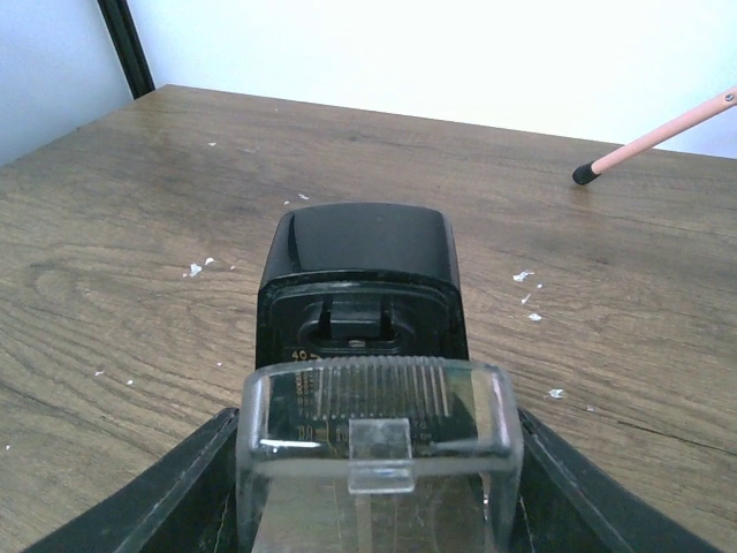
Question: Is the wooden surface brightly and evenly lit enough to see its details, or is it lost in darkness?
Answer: Lit well enough to see details

Question: Tell me how far into the scene the spot at pixel (466, 126) sits, measured from the camera. Use millimeters.
Answer: 590 mm.

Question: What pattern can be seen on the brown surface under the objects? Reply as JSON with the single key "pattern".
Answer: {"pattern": "wood grain"}

Question: Please tell me whether the spot at pixel (472, 383) or the spot at pixel (644, 409) is farther from the camera.
Answer: The spot at pixel (644, 409).

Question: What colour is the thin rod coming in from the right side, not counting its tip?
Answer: Pink

Question: what's the gap in depth from the black metronome near (359, 271) to the spot at pixel (43, 188)
Use millimeters.
Answer: 417 mm.

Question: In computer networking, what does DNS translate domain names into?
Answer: IP addresses

